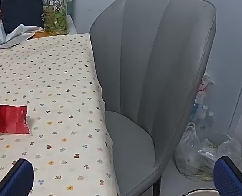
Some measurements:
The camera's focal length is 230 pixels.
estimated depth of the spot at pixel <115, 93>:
85.2 cm
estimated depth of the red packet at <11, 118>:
33.3 cm
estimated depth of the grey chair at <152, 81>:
72.6 cm
